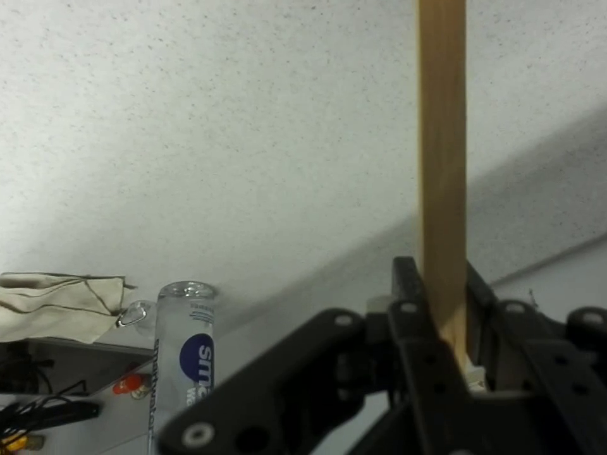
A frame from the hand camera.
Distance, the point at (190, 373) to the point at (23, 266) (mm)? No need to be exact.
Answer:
226 mm
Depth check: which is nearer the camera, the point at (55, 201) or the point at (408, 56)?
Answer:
the point at (408, 56)
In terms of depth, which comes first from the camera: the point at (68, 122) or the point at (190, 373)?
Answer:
the point at (68, 122)
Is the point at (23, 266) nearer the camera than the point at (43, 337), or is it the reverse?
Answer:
the point at (23, 266)
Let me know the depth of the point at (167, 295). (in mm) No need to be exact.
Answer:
624 mm
